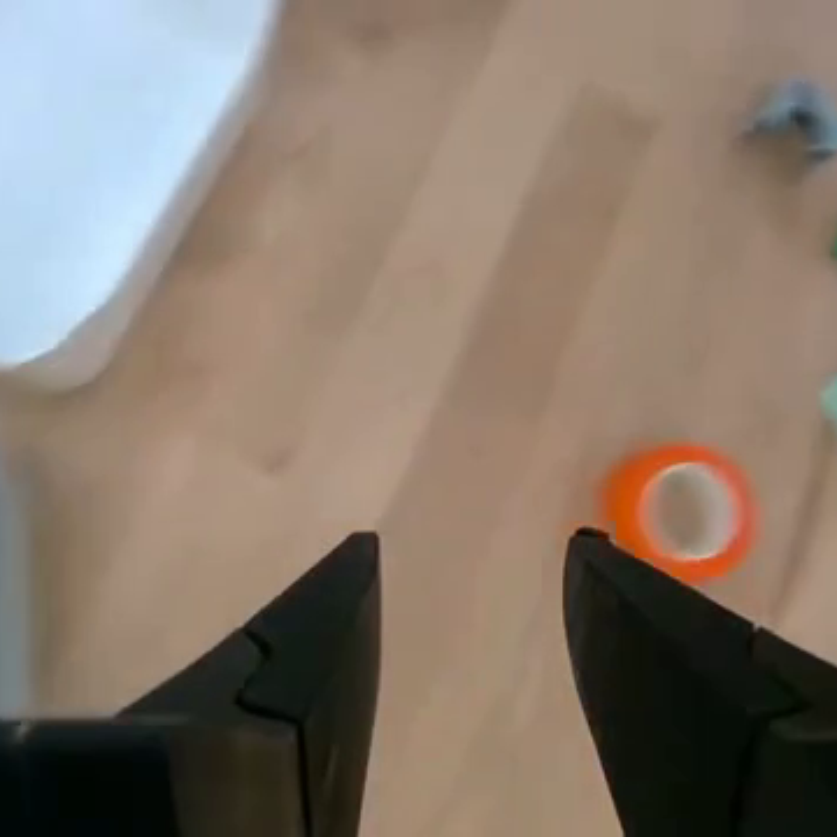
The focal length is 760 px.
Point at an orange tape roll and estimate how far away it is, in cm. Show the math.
Position in the image: (696, 559)
Opposite edges: (612, 473), (750, 541)
Apparent size = √((750 - 612)² + (541 - 473)²) = 154 px
Real size ≈ 6.6 cm
Depth = focal length × real size / apparent size = 760 × 6.6 / 154 = 32.6 cm
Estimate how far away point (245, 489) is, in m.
0.32
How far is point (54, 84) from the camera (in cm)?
32.8
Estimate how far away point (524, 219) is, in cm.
36.4
